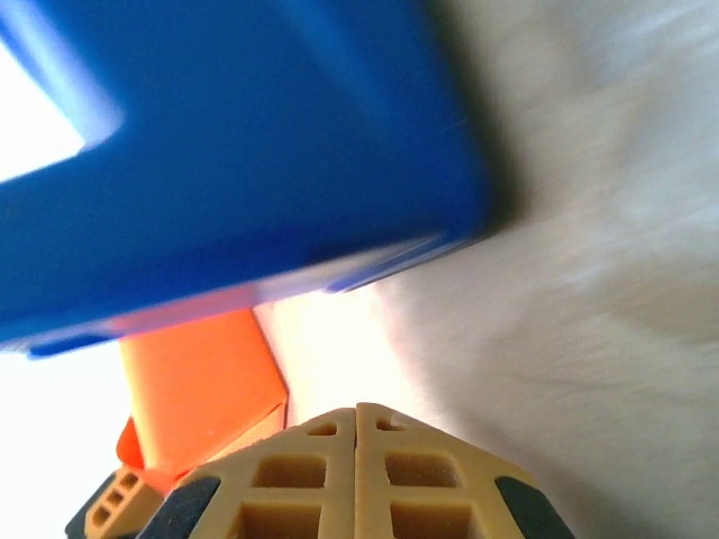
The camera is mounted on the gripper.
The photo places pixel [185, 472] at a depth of 220mm.
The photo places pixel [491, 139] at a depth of 61mm.
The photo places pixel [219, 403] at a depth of 231mm.
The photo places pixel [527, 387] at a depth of 69mm.
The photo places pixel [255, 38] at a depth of 48mm.
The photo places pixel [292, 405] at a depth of 246mm.
